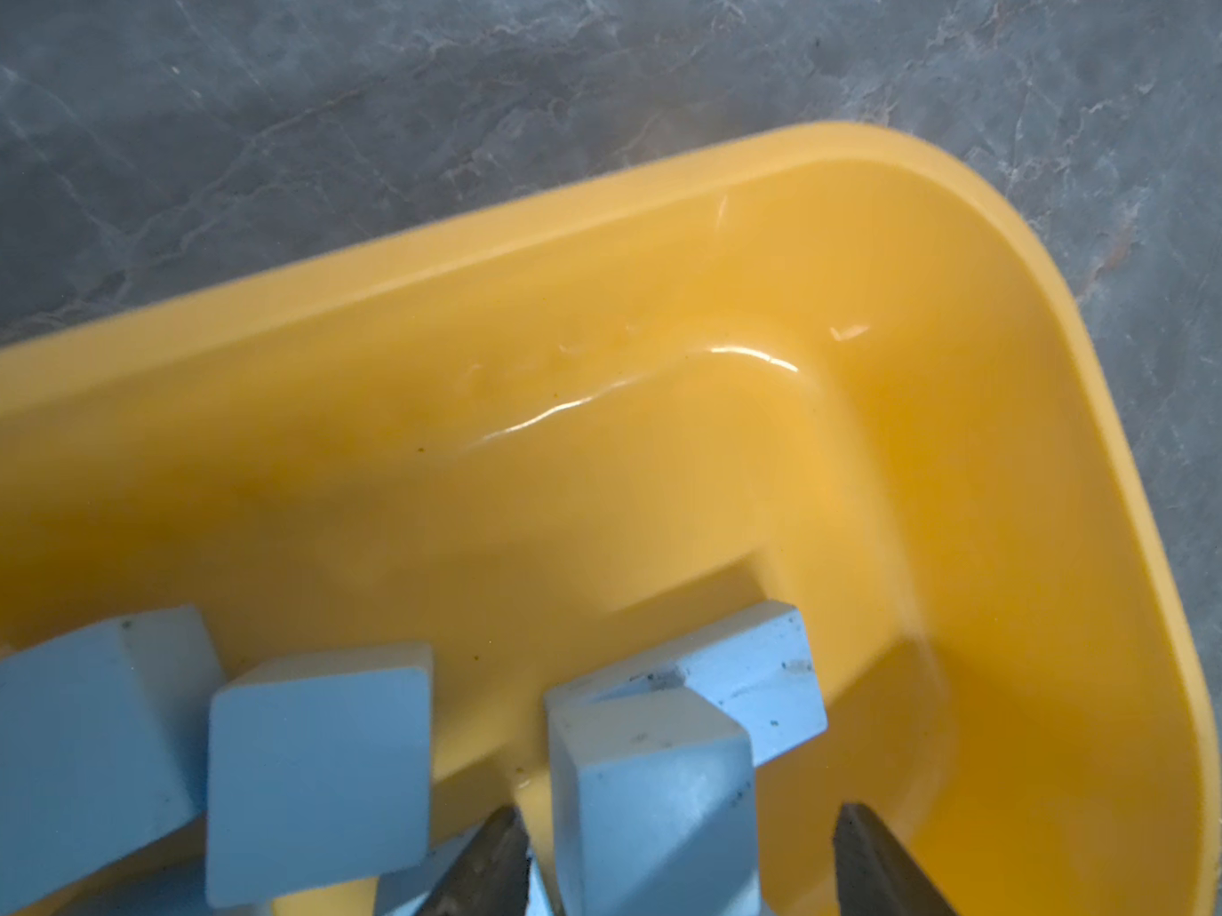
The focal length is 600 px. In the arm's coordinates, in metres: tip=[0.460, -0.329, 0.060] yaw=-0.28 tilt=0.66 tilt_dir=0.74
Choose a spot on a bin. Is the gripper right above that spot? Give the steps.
Bin: at (1033, 406)
Going straight down, the gripper lands at: (680, 818)
Error right in the image ≈ 0.073 m
Error up in the image ≈ 0.066 m
Image right, in the arm's axes = (cos(yaw), sin(yaw)) = (cos(-0.28), sin(-0.28)) = (0.961, -0.276)
Image up, in the arm's axes = (-sin(yaw), cos(yaw)) = (0.276, 0.961)
Move = error right × image right + error up × image up = 0.073 × (0.961, -0.276) + 0.066 × (0.276, 0.961) = (0.088, 0.043) m
Goal = tip + move = (0.460, -0.329) + (0.088, 0.043) = (0.548, -0.286) m
Length of the move = √(0.088² + 0.043²) = 0.098 m
Lined up (within 0.02 m)? 0.098 ≥ 0.02, so no
